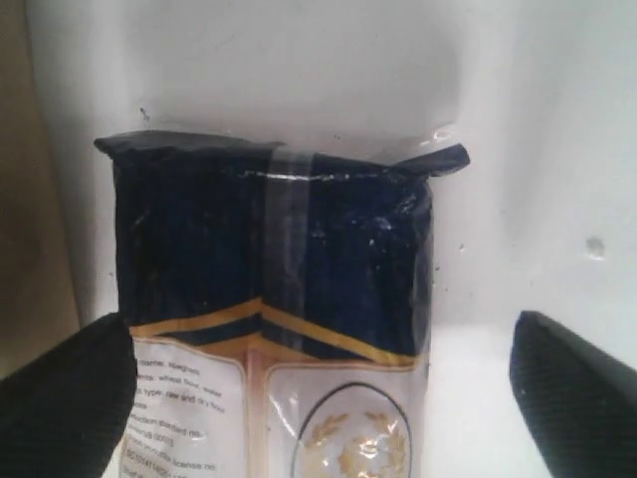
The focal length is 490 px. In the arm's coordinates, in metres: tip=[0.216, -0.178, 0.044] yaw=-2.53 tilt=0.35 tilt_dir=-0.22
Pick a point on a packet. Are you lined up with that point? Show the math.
Packet: at (274, 250)
Where the gripper would land: (323, 347)
Error right in the image ≈ -0.009 m
Error up in the image ≈ 0.025 m
Image right, in the arm's axes = (cos(yaw), sin(yaw)) = (cos(-2.53), sin(-2.53)) = (-0.819, -0.574)
Image up, in the arm's axes = (-sin(yaw), cos(yaw)) = (0.574, -0.819)
Move = error right * image right + error up * image up = -0.009 * (-0.819, -0.574) + 0.025 * (0.574, -0.819) = (0.022, -0.015) m
Goal = tip + move = (0.216, -0.178) + (0.022, -0.015) = (0.238, -0.193) m
Length of the move = sqrt(0.022^2 + (-0.015)^2) = 0.027 m
Lined up (within 0.02 m)? 0.027 >= 0.02, so no
